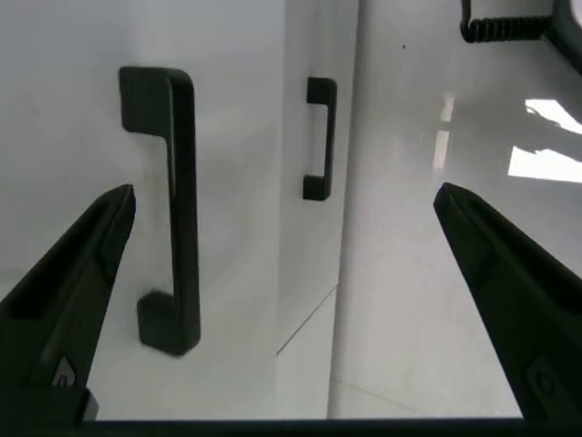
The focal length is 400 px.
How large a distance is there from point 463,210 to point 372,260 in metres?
0.405

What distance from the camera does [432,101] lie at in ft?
1.442

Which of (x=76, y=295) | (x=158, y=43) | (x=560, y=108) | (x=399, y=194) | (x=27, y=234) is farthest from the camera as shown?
(x=399, y=194)

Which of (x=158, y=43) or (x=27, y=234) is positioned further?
(x=158, y=43)

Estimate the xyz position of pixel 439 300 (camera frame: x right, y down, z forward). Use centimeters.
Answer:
(17.7, 9.9, 49.1)

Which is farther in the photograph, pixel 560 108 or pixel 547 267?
pixel 560 108

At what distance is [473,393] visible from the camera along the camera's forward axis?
19.82 inches

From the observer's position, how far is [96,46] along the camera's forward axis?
0.137 m

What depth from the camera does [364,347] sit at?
1.827 ft

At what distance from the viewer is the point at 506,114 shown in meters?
0.414

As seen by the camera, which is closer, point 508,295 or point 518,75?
point 508,295

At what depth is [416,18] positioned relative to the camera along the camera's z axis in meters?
0.426

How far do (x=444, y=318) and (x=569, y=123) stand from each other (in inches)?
9.68

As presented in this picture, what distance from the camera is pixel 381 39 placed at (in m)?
0.446

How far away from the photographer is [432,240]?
478mm

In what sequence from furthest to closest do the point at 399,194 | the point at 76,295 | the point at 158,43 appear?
the point at 399,194
the point at 158,43
the point at 76,295

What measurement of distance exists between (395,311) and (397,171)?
180mm

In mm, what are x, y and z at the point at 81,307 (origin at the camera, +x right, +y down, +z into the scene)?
(-46, 20, 83)

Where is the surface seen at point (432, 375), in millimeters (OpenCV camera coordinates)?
(180, 202, 521)

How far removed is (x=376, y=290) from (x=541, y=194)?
21.1 cm

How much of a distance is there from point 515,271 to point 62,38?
14.9 cm

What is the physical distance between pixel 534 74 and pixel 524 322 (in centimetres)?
38.9

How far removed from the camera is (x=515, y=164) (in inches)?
16.61
